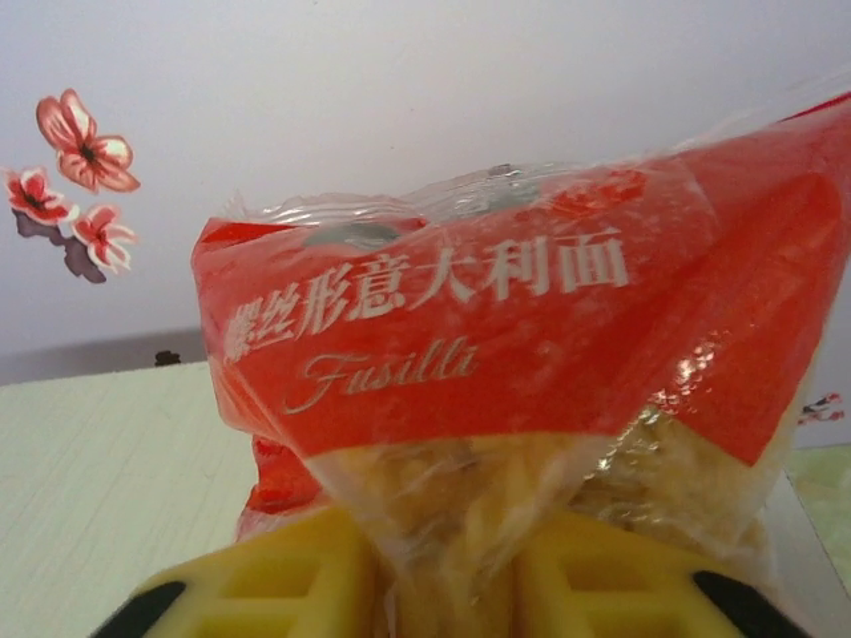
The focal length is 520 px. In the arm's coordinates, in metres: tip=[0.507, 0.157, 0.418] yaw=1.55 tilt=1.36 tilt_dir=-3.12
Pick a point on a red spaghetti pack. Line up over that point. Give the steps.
Red spaghetti pack: pixel (476, 352)
Going straight down, the gripper lands at: (439, 522)
Offset right in the picture ~ 0.014 m
Offset up in the picture ~ 0.013 m
Picture right, in the arm's axes = (cos(yaw), sin(yaw)) = (cos(1.55), sin(1.55)) = (0.021, 1.000)
Picture up, in the arm's axes = (-sin(yaw), cos(yaw)) = (-1.000, 0.021)
Move = offset right * picture right + offset up * picture up = 0.014 * (0.021, 1.000) + 0.013 * (-1.000, 0.021) = (-0.013, 0.014) m
New position = tip + move = (0.507, 0.157) + (-0.013, 0.014) = (0.494, 0.171) m
Distance to move = sqrt((-0.013)**2 + 0.014**2) = 0.019 m
Already lined up (within 0.02 m)? 0.019 < 0.02, so yes
